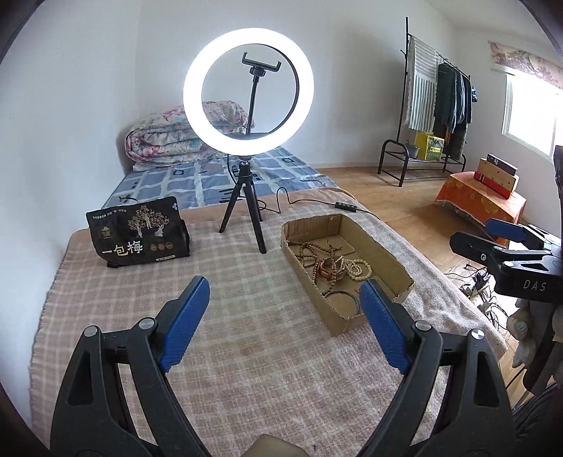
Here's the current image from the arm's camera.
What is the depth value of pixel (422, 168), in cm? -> Maybe 225.7 cm.
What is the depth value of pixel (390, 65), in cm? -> Maybe 159.5 cm.
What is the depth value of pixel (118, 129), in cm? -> Maybe 86.4 cm.
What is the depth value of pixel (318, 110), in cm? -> Maybe 169.9 cm.
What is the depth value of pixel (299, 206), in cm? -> Maybe 67.3 cm.
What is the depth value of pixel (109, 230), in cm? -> Maybe 36.4 cm.
